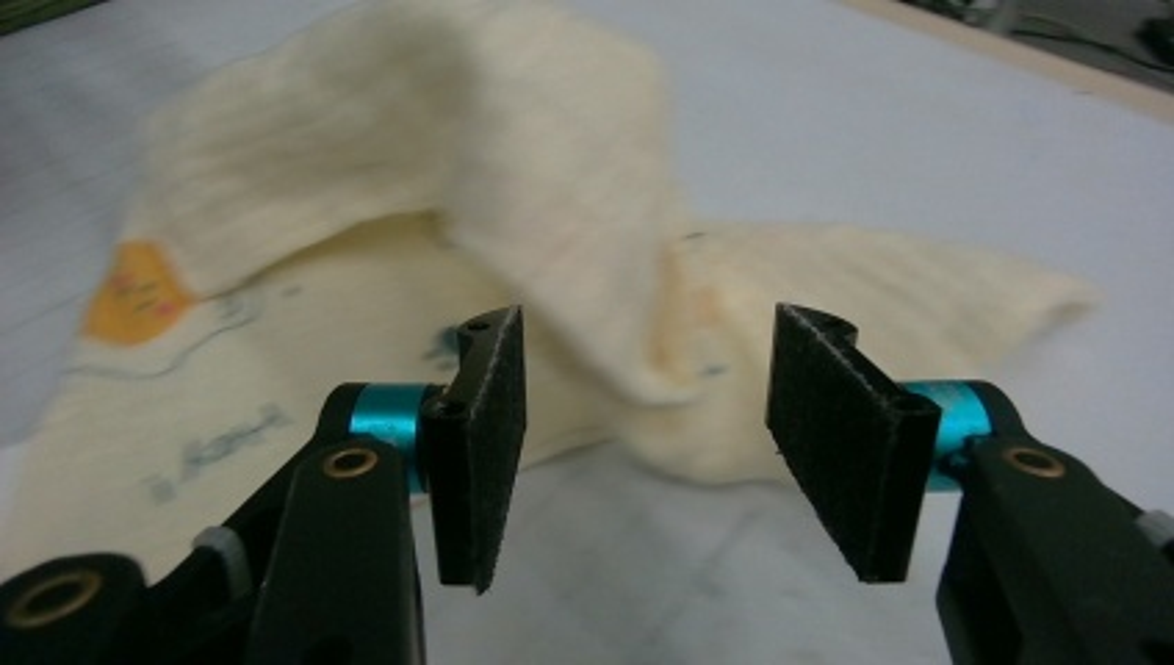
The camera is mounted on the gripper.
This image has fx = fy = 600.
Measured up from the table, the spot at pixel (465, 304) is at 0.0 centimetres.
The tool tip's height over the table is 5.1 centimetres.
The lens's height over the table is 14.4 centimetres.
